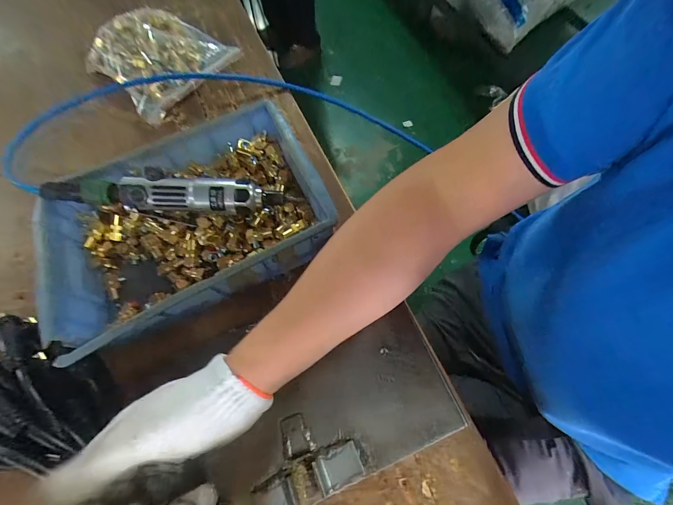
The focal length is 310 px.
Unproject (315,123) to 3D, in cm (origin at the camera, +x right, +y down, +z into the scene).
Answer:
(-8.2, -49.8, 120.4)

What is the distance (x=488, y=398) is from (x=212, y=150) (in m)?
0.490

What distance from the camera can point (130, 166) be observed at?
371 mm

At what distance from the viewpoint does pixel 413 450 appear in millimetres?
287

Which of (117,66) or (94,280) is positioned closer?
(94,280)

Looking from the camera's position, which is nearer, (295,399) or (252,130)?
(295,399)

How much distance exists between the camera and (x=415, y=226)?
0.899ft

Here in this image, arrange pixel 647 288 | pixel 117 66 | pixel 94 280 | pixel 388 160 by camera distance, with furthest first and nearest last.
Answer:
pixel 388 160, pixel 117 66, pixel 94 280, pixel 647 288

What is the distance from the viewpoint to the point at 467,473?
0.947 feet

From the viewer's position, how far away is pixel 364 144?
4.560 ft

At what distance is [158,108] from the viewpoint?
499 millimetres

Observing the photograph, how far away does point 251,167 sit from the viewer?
1.358ft

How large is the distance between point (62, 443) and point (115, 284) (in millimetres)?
167

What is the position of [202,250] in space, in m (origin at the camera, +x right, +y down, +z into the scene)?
(-0.163, -0.003, 0.378)

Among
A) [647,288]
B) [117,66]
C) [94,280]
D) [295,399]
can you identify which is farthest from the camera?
[117,66]

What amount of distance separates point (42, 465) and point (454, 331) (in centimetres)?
48.3

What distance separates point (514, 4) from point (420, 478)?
198.3 centimetres

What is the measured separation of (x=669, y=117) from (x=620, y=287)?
114 mm

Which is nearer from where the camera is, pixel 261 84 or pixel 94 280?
pixel 94 280

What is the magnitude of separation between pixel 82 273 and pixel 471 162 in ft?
1.378

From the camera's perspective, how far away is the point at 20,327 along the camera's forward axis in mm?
343

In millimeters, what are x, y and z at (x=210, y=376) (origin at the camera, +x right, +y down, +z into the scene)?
(-99, 98, 246)

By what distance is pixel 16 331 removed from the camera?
0.336m
